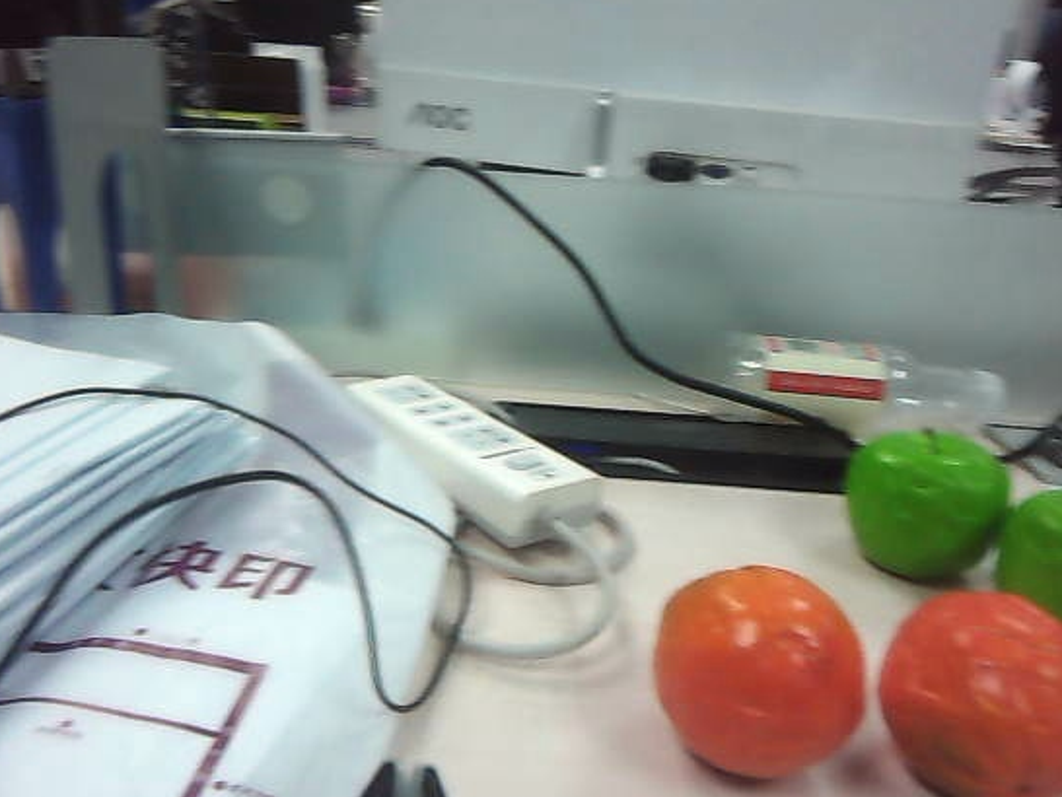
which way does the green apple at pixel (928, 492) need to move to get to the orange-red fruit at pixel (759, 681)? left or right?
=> left
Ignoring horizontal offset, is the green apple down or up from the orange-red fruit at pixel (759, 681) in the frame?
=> up
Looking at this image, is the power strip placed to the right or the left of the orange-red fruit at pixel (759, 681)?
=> left
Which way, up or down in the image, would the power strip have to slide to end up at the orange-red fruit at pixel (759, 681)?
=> down
